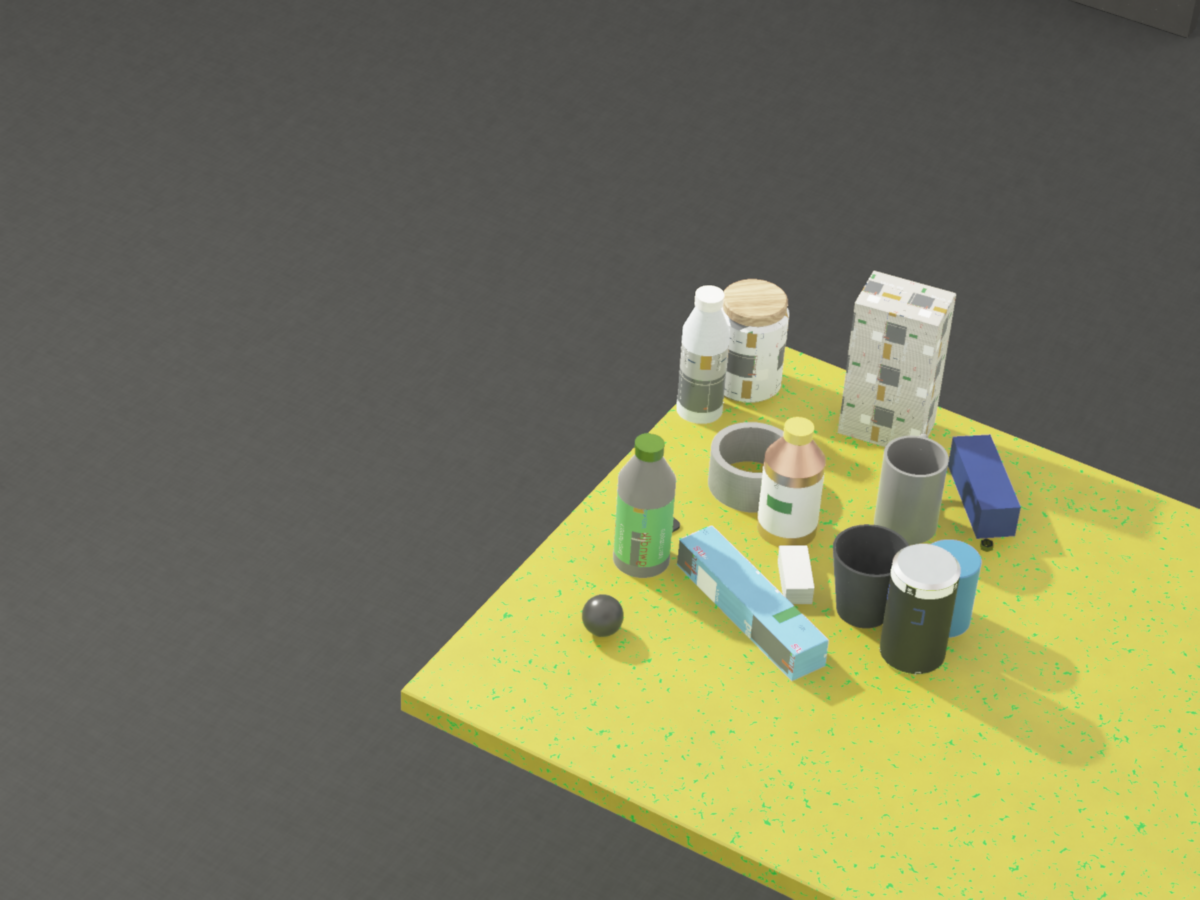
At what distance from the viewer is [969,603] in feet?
8.569

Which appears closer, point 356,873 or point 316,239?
point 356,873

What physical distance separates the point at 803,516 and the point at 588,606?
261 millimetres

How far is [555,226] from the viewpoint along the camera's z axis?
4302mm

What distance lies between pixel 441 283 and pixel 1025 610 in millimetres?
1702

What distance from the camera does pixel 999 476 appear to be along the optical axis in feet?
9.079

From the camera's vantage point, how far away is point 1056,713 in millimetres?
2557

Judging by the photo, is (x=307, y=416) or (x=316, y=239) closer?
(x=307, y=416)

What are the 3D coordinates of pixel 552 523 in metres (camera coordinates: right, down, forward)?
(-0.068, 0.105, 3.735)

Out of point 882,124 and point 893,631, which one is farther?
point 882,124

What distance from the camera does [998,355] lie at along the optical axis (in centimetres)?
408.7

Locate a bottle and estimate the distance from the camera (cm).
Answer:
[644,510], 262.1 cm

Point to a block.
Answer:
[796, 574]

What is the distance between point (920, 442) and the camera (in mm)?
2730

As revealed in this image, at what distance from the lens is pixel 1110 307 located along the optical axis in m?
4.199

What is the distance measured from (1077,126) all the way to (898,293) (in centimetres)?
195.0

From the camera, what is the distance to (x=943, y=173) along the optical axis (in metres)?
4.476

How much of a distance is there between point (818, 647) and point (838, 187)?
1977mm

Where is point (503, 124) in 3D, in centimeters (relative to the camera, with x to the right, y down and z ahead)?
(-16.7, -56.4, 453.1)
